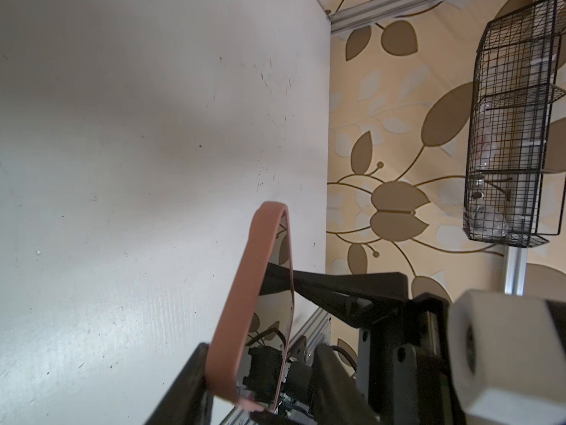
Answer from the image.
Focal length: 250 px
Guess how far pixel [152, 198] is from the lens. In centimeters, please. A rough figure will do. Don't use digits.
Twenty-five centimetres
Which is further off, pixel [467, 228] or pixel [421, 361]?
Pixel [467, 228]
Compare the depth of pixel [173, 195] and pixel [496, 235]; which is closer to the camera?
Pixel [173, 195]
Give me the range from the camera to pixel [494, 270]. In centimeters, please. A rough figure will do. Don't use digits.
Sixty-one centimetres
